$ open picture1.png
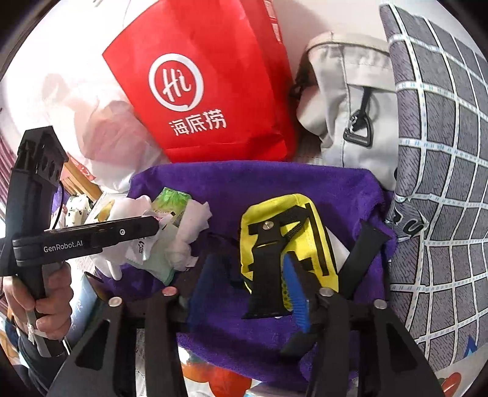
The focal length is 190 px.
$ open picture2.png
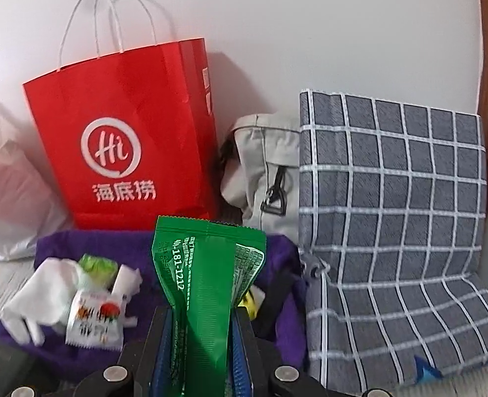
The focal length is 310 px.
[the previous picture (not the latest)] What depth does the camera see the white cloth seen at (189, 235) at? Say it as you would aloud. twenty centimetres
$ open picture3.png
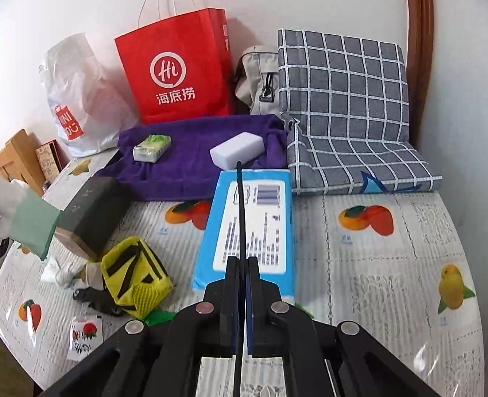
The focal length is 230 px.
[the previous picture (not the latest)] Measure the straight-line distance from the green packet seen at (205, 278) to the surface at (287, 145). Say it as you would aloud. twenty-seven centimetres
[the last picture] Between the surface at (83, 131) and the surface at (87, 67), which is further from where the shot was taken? the surface at (83, 131)
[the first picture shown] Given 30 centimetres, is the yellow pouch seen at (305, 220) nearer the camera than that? yes
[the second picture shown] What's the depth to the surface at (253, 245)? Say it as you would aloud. fourteen centimetres
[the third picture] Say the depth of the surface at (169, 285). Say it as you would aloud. twenty-two centimetres
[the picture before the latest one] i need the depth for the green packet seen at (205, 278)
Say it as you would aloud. twelve centimetres
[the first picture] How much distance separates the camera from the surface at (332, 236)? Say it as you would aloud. fourteen centimetres
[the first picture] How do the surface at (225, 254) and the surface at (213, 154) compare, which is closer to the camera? the surface at (225, 254)
